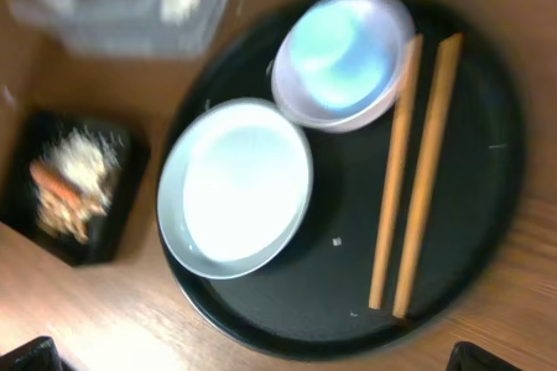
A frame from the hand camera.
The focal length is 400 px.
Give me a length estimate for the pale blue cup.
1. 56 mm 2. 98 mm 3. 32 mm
2
